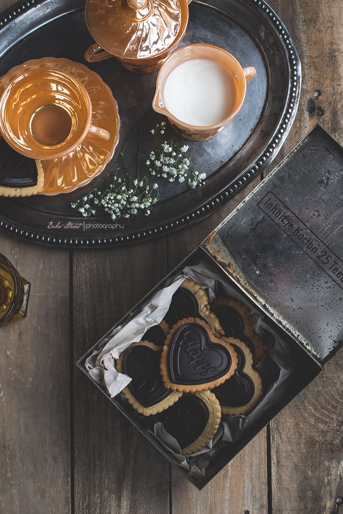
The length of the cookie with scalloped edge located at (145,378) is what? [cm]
About 6.9cm
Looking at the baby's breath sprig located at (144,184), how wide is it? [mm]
About 65mm
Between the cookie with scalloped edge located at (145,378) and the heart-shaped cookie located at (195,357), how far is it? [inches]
About 2.0in
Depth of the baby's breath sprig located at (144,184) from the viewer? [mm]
About 530mm
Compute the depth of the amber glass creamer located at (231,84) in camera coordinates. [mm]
About 497mm
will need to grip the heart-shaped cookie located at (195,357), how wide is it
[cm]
About 6.9cm
